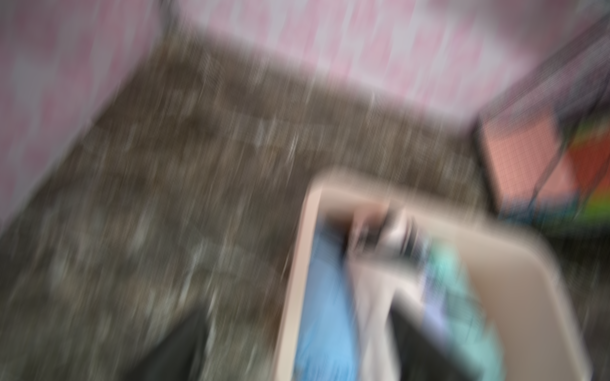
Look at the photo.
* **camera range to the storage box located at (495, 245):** 26.3 cm
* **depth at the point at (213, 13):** 46.4 cm
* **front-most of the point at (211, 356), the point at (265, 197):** the point at (211, 356)
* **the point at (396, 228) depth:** 20.4 cm
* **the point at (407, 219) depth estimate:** 25.3 cm
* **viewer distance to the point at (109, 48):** 38.5 cm
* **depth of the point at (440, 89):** 50.4 cm
